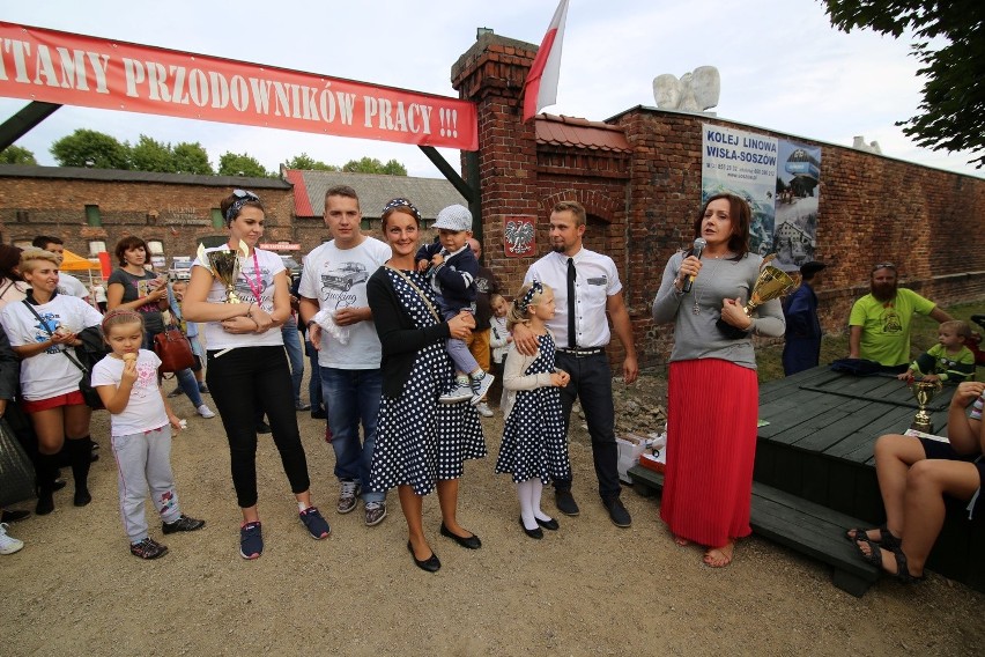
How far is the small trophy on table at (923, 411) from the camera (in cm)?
284.8
